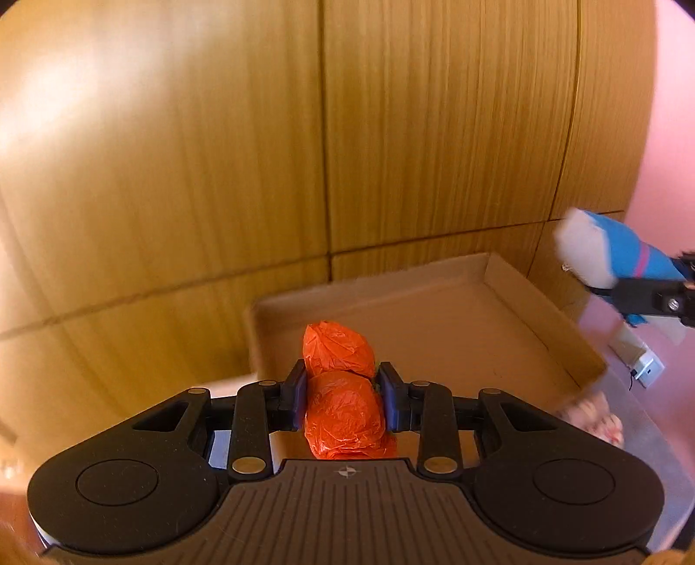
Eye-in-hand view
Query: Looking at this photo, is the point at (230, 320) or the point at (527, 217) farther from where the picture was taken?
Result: point at (527, 217)
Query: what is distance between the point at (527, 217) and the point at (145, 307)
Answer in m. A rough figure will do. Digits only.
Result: 0.53
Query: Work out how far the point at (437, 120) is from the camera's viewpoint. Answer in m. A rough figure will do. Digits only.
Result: 0.30
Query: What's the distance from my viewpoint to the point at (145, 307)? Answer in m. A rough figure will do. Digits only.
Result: 0.31
